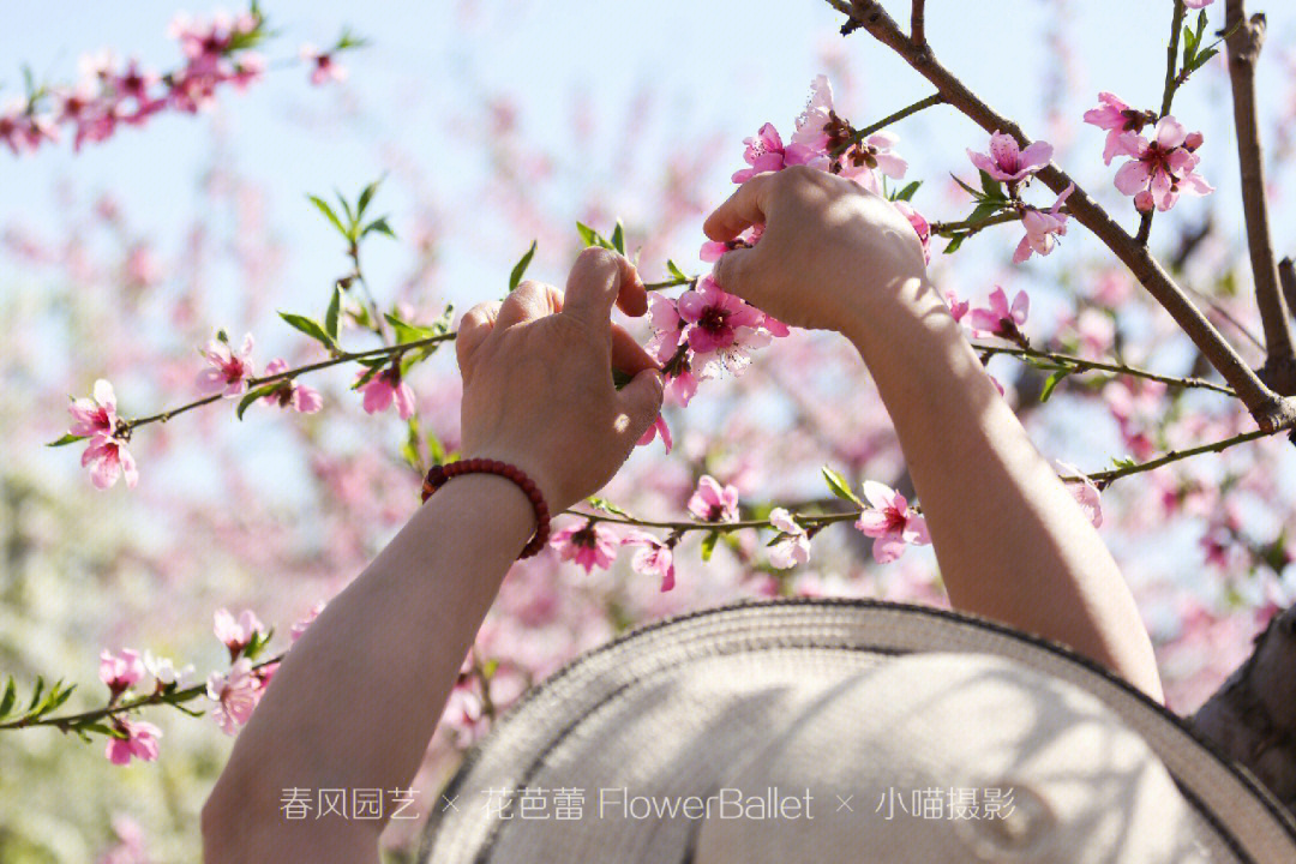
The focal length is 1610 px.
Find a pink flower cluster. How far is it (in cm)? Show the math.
Position in the image: (706, 336)
Edge pixels: (653, 357), (763, 312)
Apparent span = √((763 − 653)² + (357 − 312)²) = 119 px
Real span ≈ 6.7 cm
Distance = focal length × real span ÷ apparent span = 1610 × 6.7 ÷ 119 = 90.6 cm
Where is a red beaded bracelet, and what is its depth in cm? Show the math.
Position in the image: (502, 471)
Edge pixels: (433, 466), (549, 520)
Apparent span = √((549 − 433)² + (520 − 466)²) = 128 px
Real span ≈ 5.8 cm
Distance = focal length × real span ÷ apparent span = 1610 × 5.8 ÷ 128 = 73.0 cm
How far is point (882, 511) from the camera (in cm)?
98.7
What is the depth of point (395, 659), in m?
0.66
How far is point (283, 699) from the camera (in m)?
0.65
